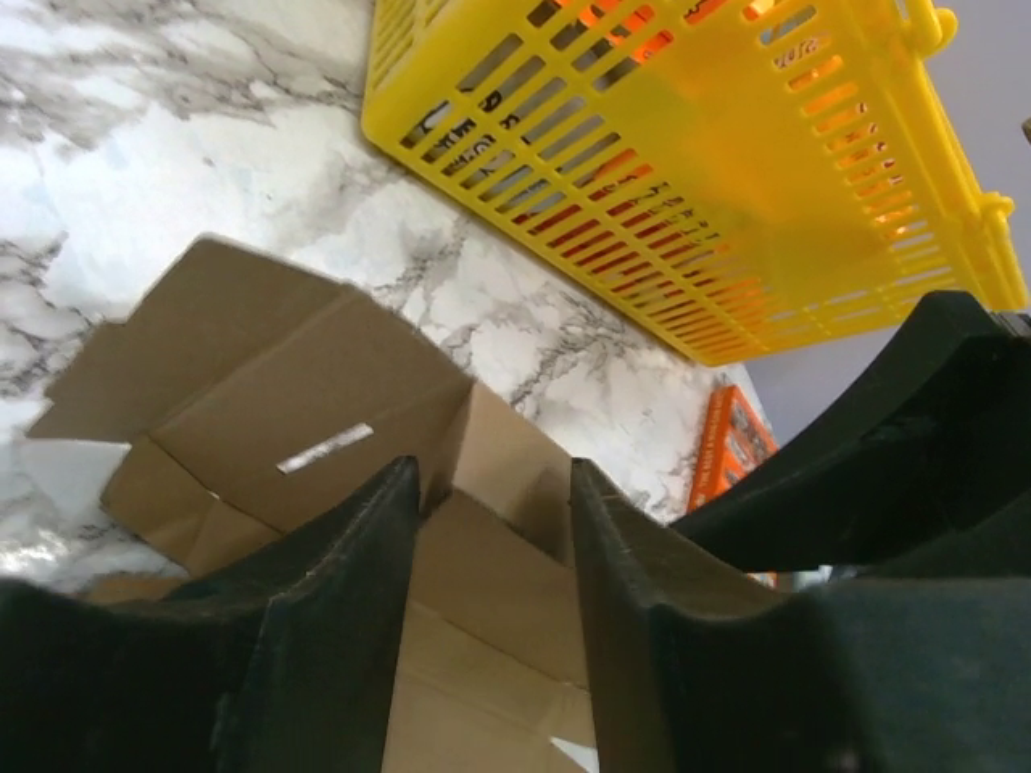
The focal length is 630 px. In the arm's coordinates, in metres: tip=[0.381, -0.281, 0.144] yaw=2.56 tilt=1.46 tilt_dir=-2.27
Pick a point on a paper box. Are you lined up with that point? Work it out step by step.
Paper box: at (306, 387)
Where the gripper would land, going straight down: (492, 473)
Gap right in the image ~ -0.036 m
Gap up in the image ~ 0.020 m
Image right, in the arm's axes = (cos(yaw), sin(yaw)) = (cos(2.56), sin(2.56)) = (-0.836, 0.549)
Image up, in the arm's axes = (-sin(yaw), cos(yaw)) = (-0.549, -0.836)
Move = gap right * image right + gap up * image up = -0.036 * (-0.836, 0.549) + 0.020 * (-0.549, -0.836) = (0.019, -0.036) m
New position = tip + move = (0.381, -0.281) + (0.019, -0.036) = (0.400, -0.317) m
Distance to move = sqrt(0.019**2 + (-0.036)**2) = 0.041 m
Lined up (within 0.02 m)? 0.041 >= 0.02, so no
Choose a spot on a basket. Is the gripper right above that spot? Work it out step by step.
Basket: at (645, 177)
Where the gripper would land, going straight down: (492, 473)
Gap right in the image ~ 0.125 m
Gap up in the image ~ 0.219 m
Image right, in the arm's axes = (cos(yaw), sin(yaw)) = (cos(2.56), sin(2.56)) = (-0.836, 0.549)
Image up, in the arm's axes = (-sin(yaw), cos(yaw)) = (-0.549, -0.836)
Move = gap right * image right + gap up * image up = 0.125 * (-0.836, 0.549) + 0.219 * (-0.549, -0.836) = (-0.225, -0.114) m
New position = tip + move = (0.381, -0.281) + (-0.225, -0.114) = (0.156, -0.395) m
Distance to move = sqrt((-0.225)**2 + (-0.114)**2) = 0.252 m
Lined up (within 0.02 m)? 0.252 >= 0.02, so no
